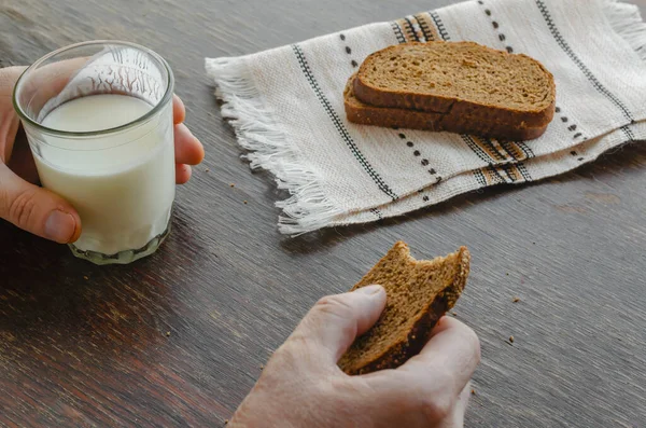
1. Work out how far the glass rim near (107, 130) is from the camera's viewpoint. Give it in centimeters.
47.3 cm.
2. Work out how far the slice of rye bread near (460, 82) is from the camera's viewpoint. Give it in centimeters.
62.6 cm.
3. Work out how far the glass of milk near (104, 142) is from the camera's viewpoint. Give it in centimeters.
48.0 cm.
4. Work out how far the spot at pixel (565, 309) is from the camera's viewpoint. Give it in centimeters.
53.4 cm.
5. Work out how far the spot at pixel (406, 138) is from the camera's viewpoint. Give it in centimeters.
61.7 cm.
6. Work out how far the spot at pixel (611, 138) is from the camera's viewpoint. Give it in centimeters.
61.7 cm.
